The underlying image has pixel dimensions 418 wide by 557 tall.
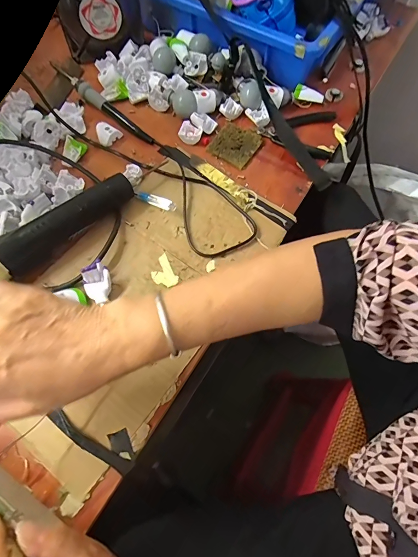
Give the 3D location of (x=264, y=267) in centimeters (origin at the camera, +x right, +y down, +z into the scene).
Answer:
(4.3, -0.9, 25.5)

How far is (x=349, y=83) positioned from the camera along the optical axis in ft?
1.680

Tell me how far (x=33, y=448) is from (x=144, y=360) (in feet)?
0.544

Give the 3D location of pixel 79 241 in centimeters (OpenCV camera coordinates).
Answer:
(-15.5, -4.5, 39.0)

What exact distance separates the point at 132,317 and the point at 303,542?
31.6 cm

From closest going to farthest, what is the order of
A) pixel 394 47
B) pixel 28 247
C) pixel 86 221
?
pixel 28 247, pixel 86 221, pixel 394 47

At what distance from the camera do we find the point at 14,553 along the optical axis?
0.749 feet

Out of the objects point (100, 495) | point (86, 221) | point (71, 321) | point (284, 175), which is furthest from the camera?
point (284, 175)

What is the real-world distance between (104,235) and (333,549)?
421 millimetres

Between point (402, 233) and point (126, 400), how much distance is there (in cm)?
28.0

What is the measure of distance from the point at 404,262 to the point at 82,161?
39.9 cm

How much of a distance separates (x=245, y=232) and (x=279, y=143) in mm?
153

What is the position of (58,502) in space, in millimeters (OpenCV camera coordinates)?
(-132, 196, 285)

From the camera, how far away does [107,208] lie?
15.37 inches

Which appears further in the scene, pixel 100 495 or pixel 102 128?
pixel 102 128

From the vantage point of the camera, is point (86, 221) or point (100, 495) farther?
point (86, 221)

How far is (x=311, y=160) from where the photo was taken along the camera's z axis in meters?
0.443

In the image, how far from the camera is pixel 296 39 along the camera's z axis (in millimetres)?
427

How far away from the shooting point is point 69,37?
49.6 cm

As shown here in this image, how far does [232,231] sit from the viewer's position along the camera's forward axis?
15.62 inches

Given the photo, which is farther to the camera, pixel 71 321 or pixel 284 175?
pixel 284 175

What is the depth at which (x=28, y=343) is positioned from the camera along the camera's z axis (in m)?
0.214

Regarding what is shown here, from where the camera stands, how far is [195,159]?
1.455 ft
